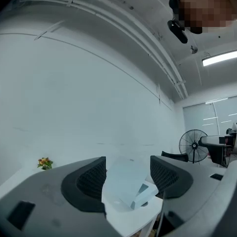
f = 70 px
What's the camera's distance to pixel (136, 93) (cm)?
113.0 cm
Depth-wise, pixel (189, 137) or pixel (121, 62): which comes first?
pixel (121, 62)
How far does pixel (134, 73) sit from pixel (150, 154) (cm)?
144.3 cm
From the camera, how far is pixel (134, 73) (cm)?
119.8 cm
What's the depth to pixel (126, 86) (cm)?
103.3 cm
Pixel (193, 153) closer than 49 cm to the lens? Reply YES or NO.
NO
